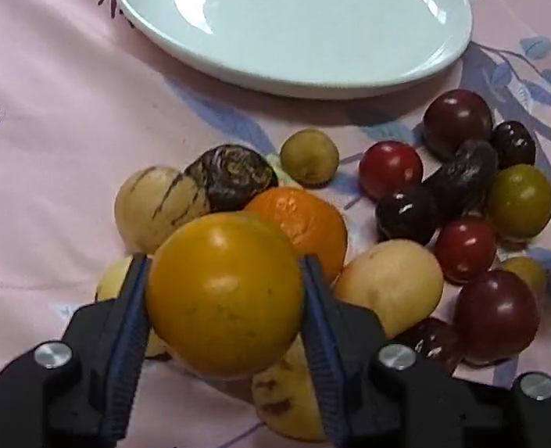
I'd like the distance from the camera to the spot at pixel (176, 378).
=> 17.8cm
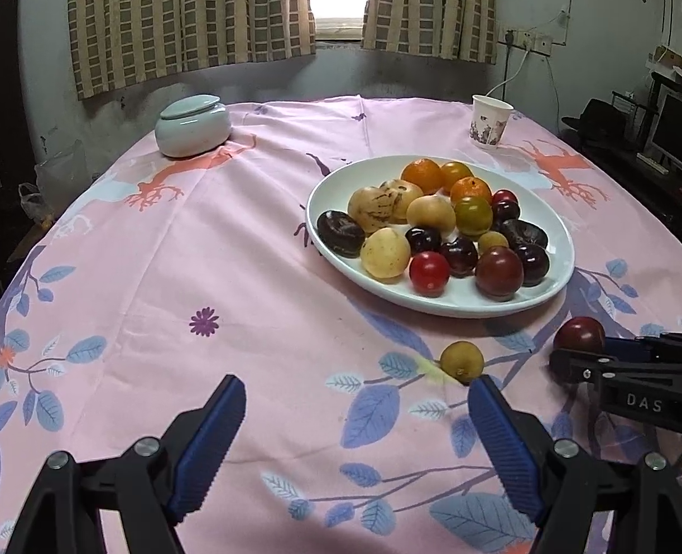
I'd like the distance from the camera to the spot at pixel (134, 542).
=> 4.1cm
